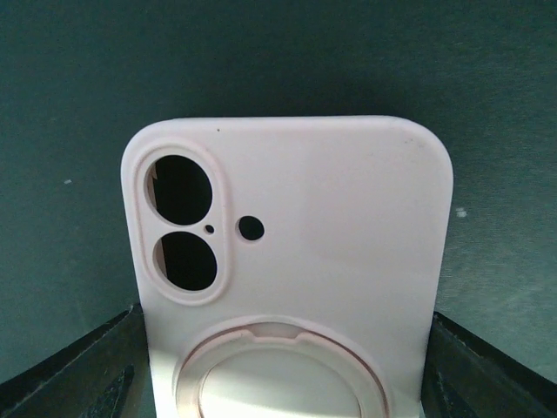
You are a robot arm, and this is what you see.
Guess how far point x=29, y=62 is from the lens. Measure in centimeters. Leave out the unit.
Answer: 8.8
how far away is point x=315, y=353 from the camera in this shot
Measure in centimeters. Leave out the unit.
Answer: 8.3
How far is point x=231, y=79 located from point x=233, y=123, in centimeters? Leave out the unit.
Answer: 1.8
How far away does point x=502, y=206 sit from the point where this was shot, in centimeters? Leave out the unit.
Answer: 8.6
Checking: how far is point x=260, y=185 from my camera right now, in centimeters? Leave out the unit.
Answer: 7.5
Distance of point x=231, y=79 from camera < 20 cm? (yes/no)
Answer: Yes.
